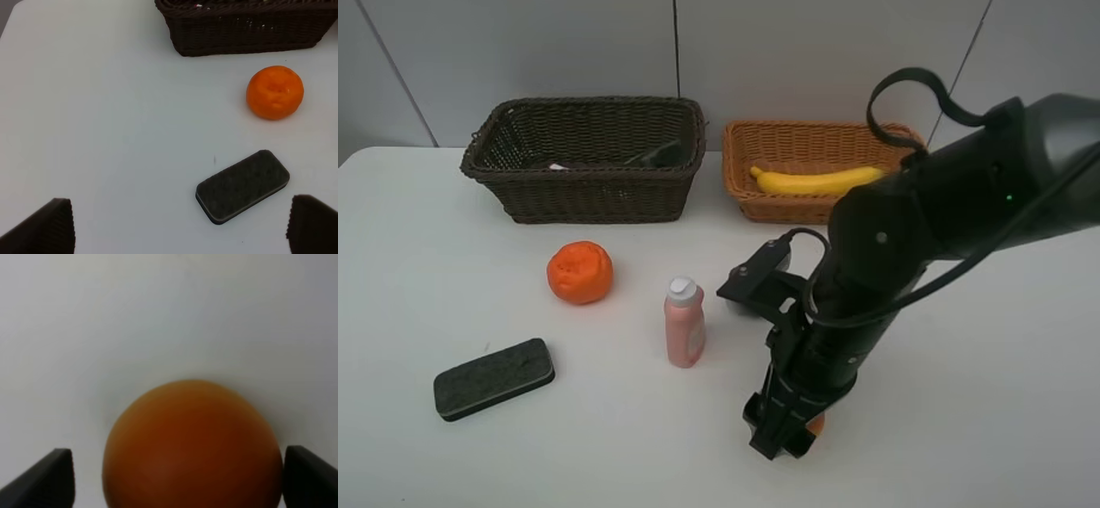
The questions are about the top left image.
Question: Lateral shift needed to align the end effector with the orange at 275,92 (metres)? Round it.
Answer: right: 0.13

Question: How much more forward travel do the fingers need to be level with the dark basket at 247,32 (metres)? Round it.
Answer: 0.40

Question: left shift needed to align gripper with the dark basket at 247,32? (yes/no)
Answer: no

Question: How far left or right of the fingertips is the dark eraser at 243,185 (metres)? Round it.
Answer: right: 0.08

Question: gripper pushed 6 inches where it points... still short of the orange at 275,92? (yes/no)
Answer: yes

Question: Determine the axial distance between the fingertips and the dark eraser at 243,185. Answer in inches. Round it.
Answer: 9

